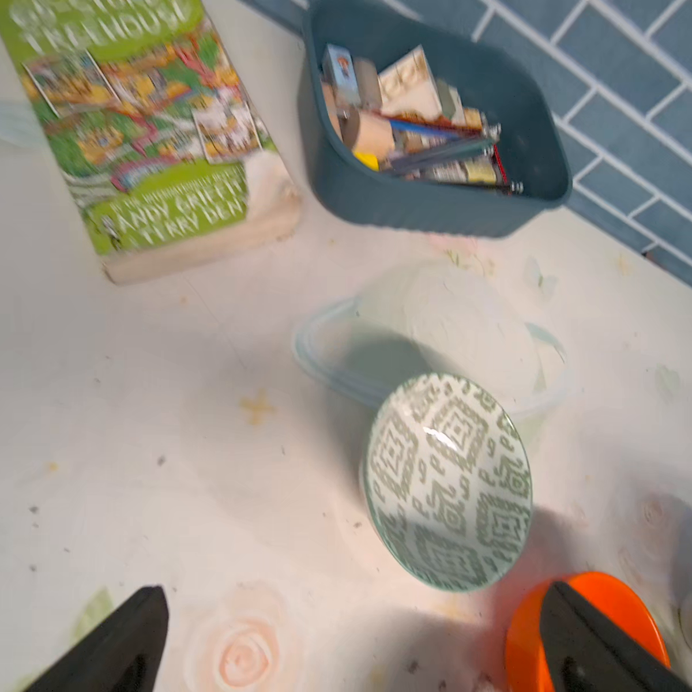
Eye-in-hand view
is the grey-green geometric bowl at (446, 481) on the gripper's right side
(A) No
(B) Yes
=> (B)
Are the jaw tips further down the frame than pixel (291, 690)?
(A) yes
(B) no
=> (B)
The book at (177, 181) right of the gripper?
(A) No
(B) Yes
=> (A)
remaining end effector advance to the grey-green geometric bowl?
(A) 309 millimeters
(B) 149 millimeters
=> (B)
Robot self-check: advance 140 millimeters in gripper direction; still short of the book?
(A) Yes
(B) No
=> (A)
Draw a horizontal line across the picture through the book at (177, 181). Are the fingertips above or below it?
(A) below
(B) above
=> (A)
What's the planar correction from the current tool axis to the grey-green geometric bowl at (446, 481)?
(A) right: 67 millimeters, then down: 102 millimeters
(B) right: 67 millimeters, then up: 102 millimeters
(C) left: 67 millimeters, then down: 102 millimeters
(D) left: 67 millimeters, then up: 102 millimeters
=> (A)
